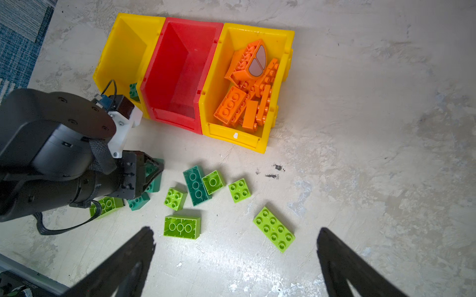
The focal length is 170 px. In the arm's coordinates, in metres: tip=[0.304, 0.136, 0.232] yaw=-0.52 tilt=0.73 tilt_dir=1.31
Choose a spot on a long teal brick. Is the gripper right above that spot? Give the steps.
Long teal brick: pixel (197, 185)
Going straight down, the gripper lands at: (260, 205)
Offset right in the image: about -0.115 m
Offset up in the image: about 0.034 m
Image right, in the arm's axes = (cos(yaw), sin(yaw)) = (cos(-0.52), sin(-0.52)) = (0.868, -0.497)
Image up, in the arm's axes = (-sin(yaw), cos(yaw)) = (0.497, 0.868)
Move = offset right * image right + offset up * image up = -0.115 * (0.868, -0.497) + 0.034 * (0.497, 0.868) = (-0.083, 0.087) m
New position = tip + move = (0.304, 0.136) + (-0.083, 0.087) = (0.221, 0.223) m
Distance to move = sqrt((-0.083)^2 + 0.087^2) = 0.120 m
Lined up (within 0.02 m)? 0.120 >= 0.02, so no
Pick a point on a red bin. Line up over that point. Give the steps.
Red bin: pixel (180, 64)
Going straight down, the gripper lands at: (260, 205)
Offset right in the image: about -0.164 m
Offset up in the image: about 0.281 m
Image right, in the arm's axes = (cos(yaw), sin(yaw)) = (cos(-0.52), sin(-0.52)) = (0.868, -0.497)
Image up, in the arm's axes = (-sin(yaw), cos(yaw)) = (0.497, 0.868)
Move = offset right * image right + offset up * image up = -0.164 * (0.868, -0.497) + 0.281 * (0.497, 0.868) = (-0.003, 0.325) m
New position = tip + move = (0.304, 0.136) + (-0.003, 0.325) = (0.301, 0.461) m
Distance to move = sqrt((-0.003)^2 + 0.325^2) = 0.325 m
Lined up before the move (within 0.02 m)? 0.325 >= 0.02, so no
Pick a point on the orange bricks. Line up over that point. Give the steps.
Orange bricks: pixel (232, 103)
Going straight down, the gripper lands at: (260, 205)
Offset right in the image: about -0.042 m
Offset up in the image: about 0.173 m
Image right, in the arm's axes = (cos(yaw), sin(yaw)) = (cos(-0.52), sin(-0.52)) = (0.868, -0.497)
Image up, in the arm's axes = (-sin(yaw), cos(yaw)) = (0.497, 0.868)
Move = offset right * image right + offset up * image up = -0.042 * (0.868, -0.497) + 0.173 * (0.497, 0.868) = (0.050, 0.171) m
New position = tip + move = (0.304, 0.136) + (0.050, 0.171) = (0.354, 0.307) m
Distance to move = sqrt(0.050^2 + 0.171^2) = 0.178 m
Lined up before the move (within 0.02 m)? 0.178 >= 0.02, so no
